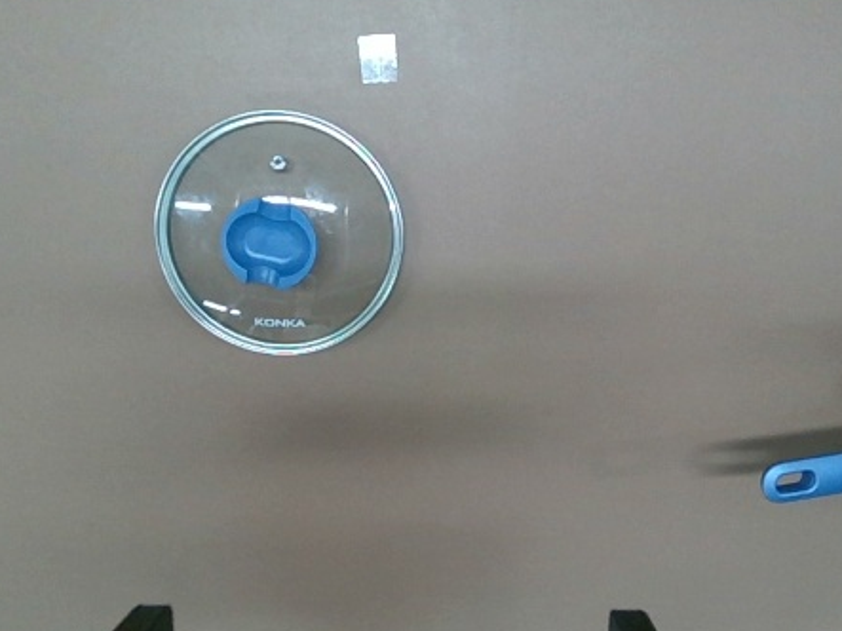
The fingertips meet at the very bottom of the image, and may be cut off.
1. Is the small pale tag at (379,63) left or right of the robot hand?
left
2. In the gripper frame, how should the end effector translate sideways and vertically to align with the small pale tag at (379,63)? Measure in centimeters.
left 3.2 cm, up 22.2 cm
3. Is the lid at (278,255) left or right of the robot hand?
left
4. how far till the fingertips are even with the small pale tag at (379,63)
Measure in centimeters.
35.3 cm
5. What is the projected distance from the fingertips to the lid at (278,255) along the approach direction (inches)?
12.6 in
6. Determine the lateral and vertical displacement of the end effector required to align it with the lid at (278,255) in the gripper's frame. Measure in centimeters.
left 9.5 cm, up 9.2 cm
